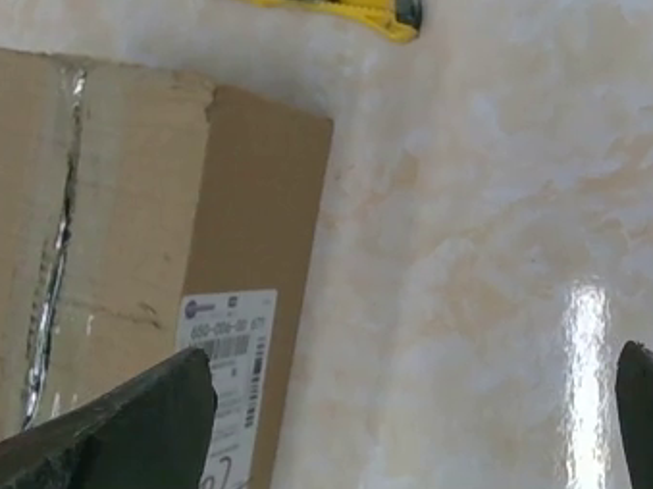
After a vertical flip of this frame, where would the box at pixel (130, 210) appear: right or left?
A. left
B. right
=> A
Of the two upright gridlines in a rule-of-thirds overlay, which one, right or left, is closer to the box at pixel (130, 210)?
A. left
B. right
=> A
